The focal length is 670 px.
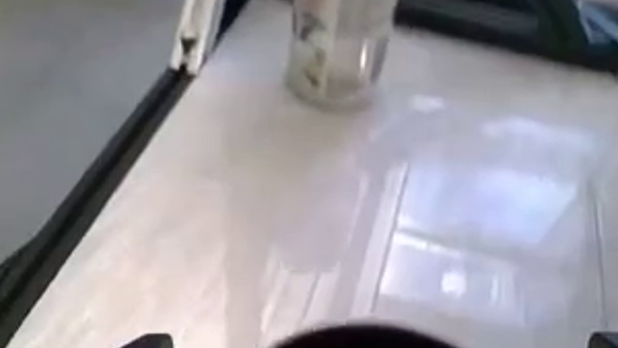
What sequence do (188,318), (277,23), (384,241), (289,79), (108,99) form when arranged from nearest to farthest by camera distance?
(188,318), (384,241), (289,79), (277,23), (108,99)

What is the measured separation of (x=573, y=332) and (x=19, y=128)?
1517 mm

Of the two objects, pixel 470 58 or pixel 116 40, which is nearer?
pixel 470 58

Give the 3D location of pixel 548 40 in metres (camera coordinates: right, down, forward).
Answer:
(0.164, -0.091, 0.464)

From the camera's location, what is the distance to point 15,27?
1893 millimetres

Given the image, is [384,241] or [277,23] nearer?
[384,241]

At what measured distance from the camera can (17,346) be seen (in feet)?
0.90

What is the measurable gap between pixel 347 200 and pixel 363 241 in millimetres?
30

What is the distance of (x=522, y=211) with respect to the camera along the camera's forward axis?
0.36m

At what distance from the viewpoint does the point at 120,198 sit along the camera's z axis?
13.38 inches

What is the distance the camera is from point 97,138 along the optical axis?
1580 millimetres

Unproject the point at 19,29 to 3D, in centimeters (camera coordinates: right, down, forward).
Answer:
(-78.9, -38.8, 188.7)

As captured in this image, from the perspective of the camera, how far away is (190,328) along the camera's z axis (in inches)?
11.30

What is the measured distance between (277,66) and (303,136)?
0.230 ft

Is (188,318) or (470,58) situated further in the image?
(470,58)

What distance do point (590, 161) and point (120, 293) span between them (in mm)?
277

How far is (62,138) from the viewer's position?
1.57 m

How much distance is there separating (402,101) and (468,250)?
0.12 meters

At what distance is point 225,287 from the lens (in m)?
0.30

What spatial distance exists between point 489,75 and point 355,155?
13.0 cm

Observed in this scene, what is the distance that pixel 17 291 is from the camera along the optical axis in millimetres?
293

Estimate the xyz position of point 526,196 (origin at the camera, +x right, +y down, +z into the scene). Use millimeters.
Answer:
(121, 13, 368)

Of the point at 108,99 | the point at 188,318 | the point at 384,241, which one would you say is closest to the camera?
the point at 188,318
